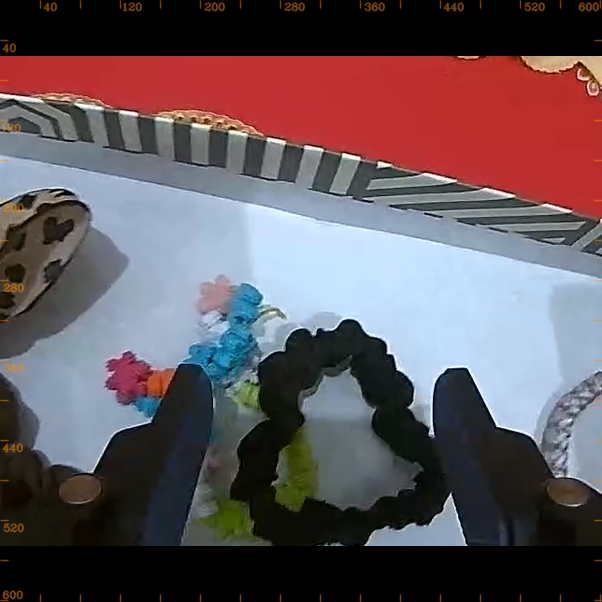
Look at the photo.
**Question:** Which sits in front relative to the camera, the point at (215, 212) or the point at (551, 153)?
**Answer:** Going with the point at (215, 212).

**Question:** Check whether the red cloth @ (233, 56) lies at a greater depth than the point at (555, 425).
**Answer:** Yes

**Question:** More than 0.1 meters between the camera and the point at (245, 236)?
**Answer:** Yes

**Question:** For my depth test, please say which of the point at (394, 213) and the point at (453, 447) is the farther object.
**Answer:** The point at (394, 213), I'd say.

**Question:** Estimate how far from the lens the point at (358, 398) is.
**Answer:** Somewhere near 0.168 meters.

